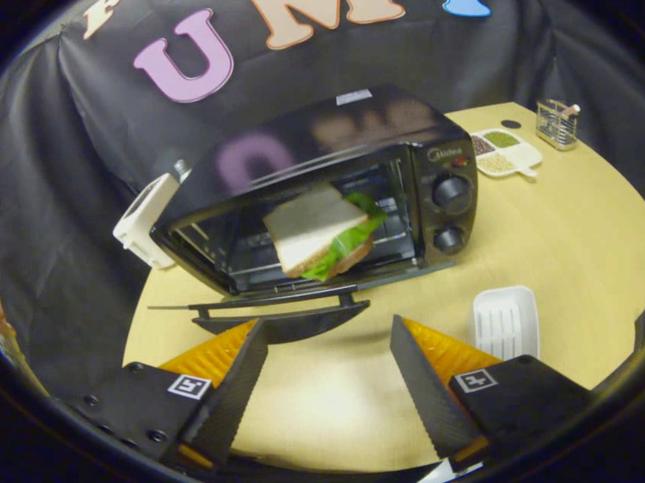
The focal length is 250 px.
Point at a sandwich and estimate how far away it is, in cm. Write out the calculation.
Location: (322, 225)
Endpoints: (277, 256), (376, 204)
Apparent size = √((376 − 277)² + (256 − 204)²) = 112 px
True size ≈ 12.0 cm
Depth = focal length × true size ÷ apparent size = 250 × 12.0 ÷ 112 = 26.8 cm
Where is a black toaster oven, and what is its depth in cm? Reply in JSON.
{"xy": [366, 141], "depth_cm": 19.5}
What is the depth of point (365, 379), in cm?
22.6
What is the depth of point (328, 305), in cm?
31.5
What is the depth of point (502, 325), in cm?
20.7
